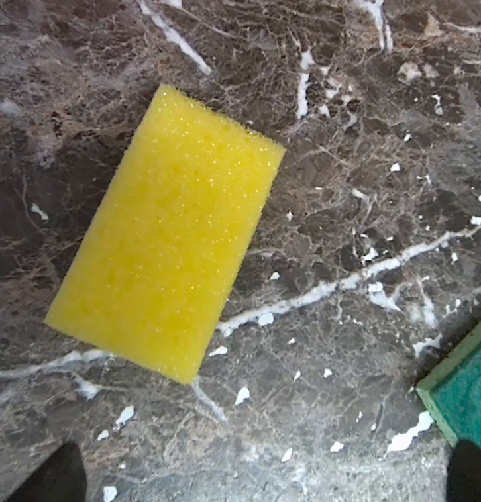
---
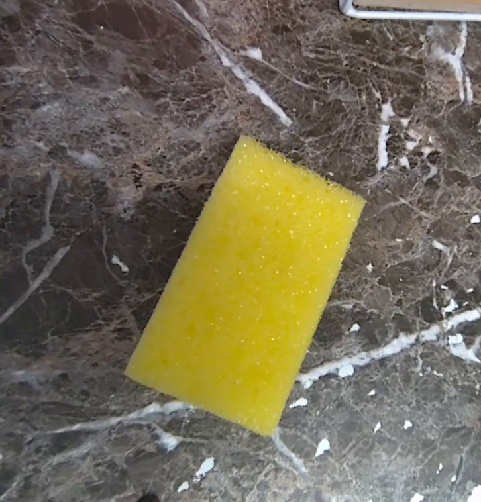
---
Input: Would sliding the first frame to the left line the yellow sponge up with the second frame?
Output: No
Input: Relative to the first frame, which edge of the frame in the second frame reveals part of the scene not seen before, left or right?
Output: Left
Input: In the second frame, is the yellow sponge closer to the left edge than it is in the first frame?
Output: No
